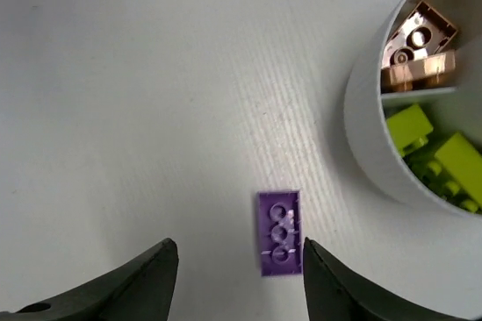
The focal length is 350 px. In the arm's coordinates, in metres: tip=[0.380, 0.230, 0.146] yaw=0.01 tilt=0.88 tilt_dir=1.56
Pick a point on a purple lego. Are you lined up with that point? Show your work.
Purple lego: at (279, 232)
Where the gripper would land, going straight down: (241, 228)
Gap right in the image ~ 0.029 m
Gap up in the image ~ -0.002 m
Image right, in the arm's axes = (cos(yaw), sin(yaw)) = (cos(0.01), sin(0.01)) = (1.000, 0.010)
Image up, in the arm's axes = (-sin(yaw), cos(yaw)) = (-0.010, 1.000)
Move = gap right * image right + gap up * image up = 0.029 * (1.000, 0.010) + (-0.002) * (-0.010, 1.000) = (0.029, -0.002) m
Goal = tip + move = (0.380, 0.230) + (0.029, -0.002) = (0.409, 0.228) m
Distance to move = sqrt(0.029**2 + (-0.002)**2) = 0.029 m
Lined up (within 0.02 m)? 0.029 >= 0.02, so no
